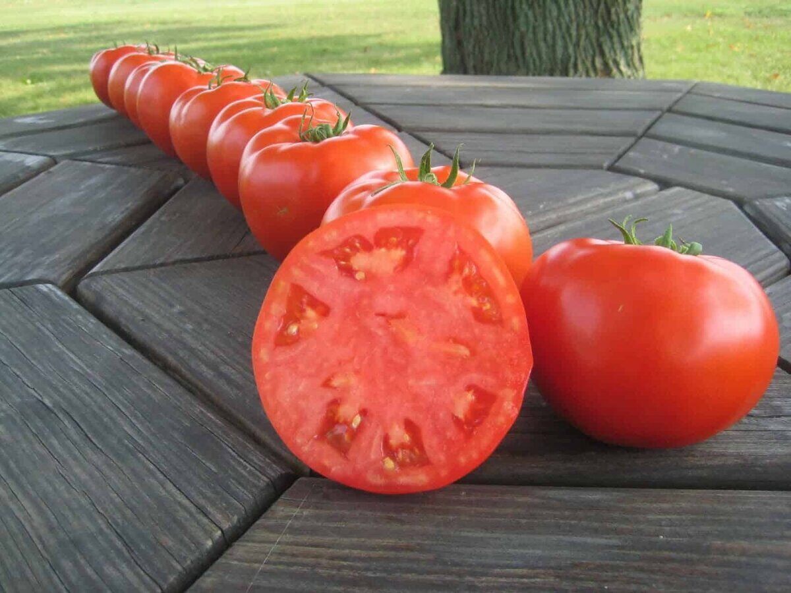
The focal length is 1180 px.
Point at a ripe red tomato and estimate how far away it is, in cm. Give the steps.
Pixel: (392, 348)
Edges: (380, 491), (404, 206)
Size in pixels = √((404 - 380)² + (491 - 206)²) = 286 px
Physical size ≈ 8.6 cm
Distance = focal length × physical size / size in pixels = 1180 × 8.6 / 286 = 35.5 cm
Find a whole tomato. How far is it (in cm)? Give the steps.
Pixel: (647, 340)
Edges: (526, 307), (772, 371)
Size in pixels = √((772 - 526)² + (371 - 307)²) = 254 px
Physical size ≈ 7.9 cm
Distance = focal length × physical size / size in pixels = 1180 × 7.9 / 254 = 36.7 cm
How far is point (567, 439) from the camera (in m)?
0.389
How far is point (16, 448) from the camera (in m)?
0.384
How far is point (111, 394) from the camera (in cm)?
41.1
